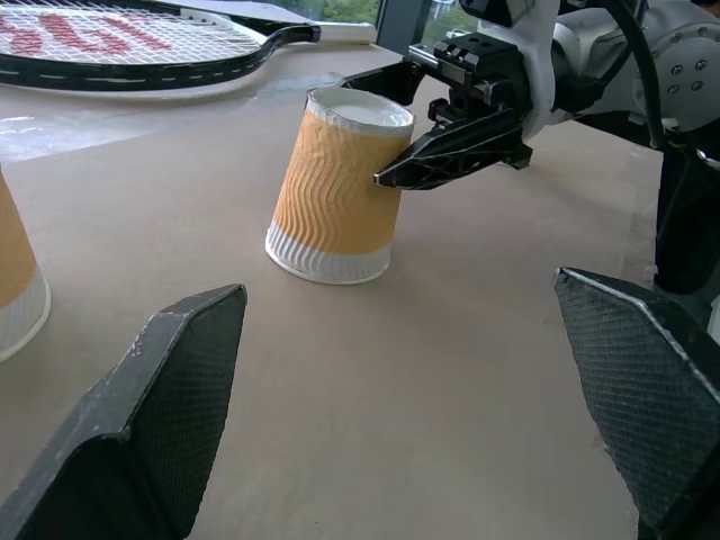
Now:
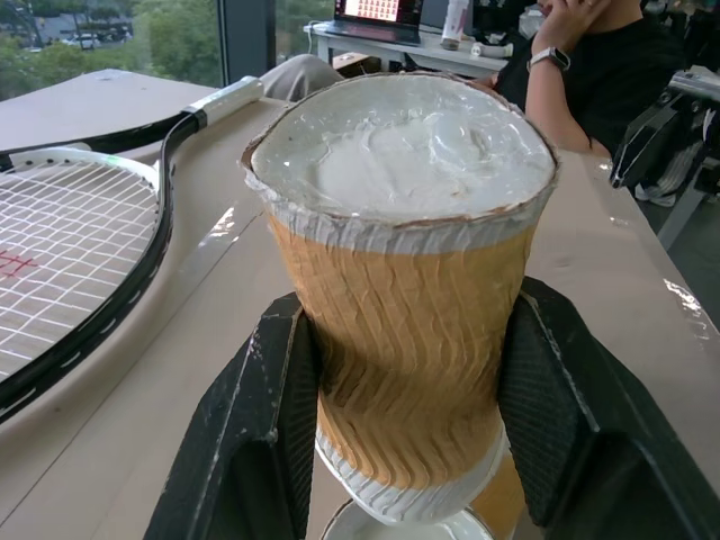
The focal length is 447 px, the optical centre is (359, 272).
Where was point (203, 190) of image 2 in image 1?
[293, 65]
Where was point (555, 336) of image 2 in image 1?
on the gripper
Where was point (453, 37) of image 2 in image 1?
hidden
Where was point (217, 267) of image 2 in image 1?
[277, 91]
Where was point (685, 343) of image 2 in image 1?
[607, 237]
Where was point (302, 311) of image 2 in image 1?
on the gripper
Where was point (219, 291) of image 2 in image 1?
[270, 99]
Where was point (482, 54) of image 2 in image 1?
hidden
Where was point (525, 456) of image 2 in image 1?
on the gripper
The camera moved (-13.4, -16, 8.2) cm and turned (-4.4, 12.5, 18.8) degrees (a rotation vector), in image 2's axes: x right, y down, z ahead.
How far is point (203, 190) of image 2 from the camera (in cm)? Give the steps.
Match in image 1: (293, 65)
Lens distortion: small
Without the rotation = (293, 65) rotated by (4.4, -12.5, -18.8) degrees = (106, 58)
Parallax in y = 58 − 190 = -132 px
Pixels from centre = 58 − 272 = -214 px
Depth = (focal length × move down − pixels from centre × move ahead) / parallax = (447 × (-16) − (-214) × 8.2) / (-132) = (-7152 − (-1754.8)) / (-132) = -5397.2 / (-132) = 40.9 cm
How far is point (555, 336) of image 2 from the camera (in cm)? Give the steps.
Match in image 1: it moves with the camera, so can't triangulate
Depth by eye ≈ 6.8 cm
